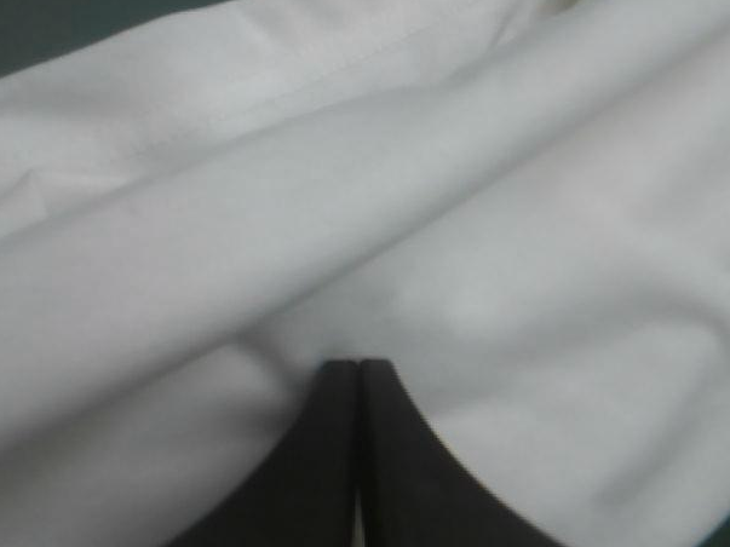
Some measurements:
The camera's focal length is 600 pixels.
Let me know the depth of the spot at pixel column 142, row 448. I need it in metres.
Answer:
0.116 metres
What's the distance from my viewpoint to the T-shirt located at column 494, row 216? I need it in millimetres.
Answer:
143 millimetres
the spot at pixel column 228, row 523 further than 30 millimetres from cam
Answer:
yep
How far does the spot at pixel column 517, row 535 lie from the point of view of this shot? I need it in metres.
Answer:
0.065 metres
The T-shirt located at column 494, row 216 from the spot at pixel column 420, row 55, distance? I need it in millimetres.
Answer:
41 millimetres
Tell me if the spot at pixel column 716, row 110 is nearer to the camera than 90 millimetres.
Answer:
nope
